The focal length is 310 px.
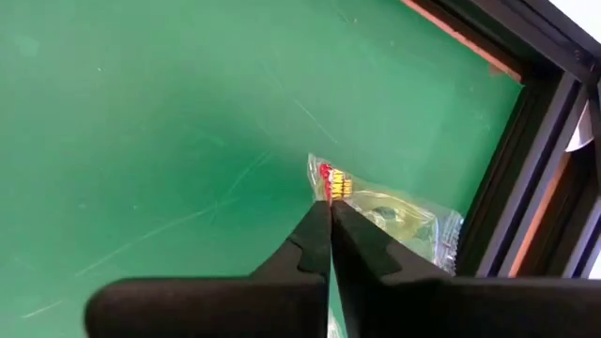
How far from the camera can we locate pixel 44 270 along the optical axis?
10.3cm

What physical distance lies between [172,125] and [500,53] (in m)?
0.143

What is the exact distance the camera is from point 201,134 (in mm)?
110

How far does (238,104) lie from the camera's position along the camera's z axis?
0.112 m

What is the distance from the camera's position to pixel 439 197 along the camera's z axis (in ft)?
0.460

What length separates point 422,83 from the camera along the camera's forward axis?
13.0cm

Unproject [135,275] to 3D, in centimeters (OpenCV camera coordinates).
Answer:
(-6.0, 4.0, 11.1)

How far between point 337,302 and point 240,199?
63 millimetres

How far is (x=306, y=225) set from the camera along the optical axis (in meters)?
0.085

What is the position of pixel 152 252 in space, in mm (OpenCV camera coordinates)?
(-54, 31, 111)

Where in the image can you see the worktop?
(142, 141)

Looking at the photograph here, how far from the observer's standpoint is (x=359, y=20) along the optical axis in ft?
0.391

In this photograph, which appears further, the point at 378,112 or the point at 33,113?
the point at 378,112

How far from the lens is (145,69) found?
0.102 meters

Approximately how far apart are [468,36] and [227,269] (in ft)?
0.462

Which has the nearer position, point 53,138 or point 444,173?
point 53,138

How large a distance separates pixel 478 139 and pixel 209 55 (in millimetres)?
123

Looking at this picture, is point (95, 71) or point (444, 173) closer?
point (95, 71)
